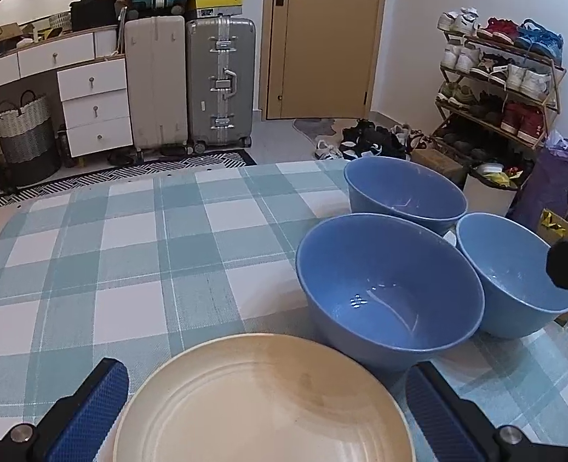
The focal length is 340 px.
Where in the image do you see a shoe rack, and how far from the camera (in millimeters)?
(500, 80), 1534 millimeters

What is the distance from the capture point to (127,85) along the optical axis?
5.753 ft

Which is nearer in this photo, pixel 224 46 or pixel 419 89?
pixel 224 46

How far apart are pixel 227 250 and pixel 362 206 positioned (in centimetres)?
20.3

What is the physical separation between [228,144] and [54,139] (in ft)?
4.10

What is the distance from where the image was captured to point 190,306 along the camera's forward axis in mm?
386

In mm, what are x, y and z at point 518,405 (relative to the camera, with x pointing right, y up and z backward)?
(293, -202, -294)

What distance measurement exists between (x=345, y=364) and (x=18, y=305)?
419 millimetres

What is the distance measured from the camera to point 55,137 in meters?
1.90

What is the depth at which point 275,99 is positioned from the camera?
2.90 metres

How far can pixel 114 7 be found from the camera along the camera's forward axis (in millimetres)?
1474

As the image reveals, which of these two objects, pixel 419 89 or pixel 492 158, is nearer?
pixel 492 158

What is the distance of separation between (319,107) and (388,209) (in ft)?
9.73

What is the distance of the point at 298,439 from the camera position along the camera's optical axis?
0.25 meters

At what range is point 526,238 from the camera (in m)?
0.42

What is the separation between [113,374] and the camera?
92 millimetres

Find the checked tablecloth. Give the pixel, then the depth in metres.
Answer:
(122, 272), 0.421 metres

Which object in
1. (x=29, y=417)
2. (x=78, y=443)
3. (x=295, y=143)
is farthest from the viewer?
(x=295, y=143)

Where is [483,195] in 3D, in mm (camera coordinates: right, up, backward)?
(1013, 202, -1492)
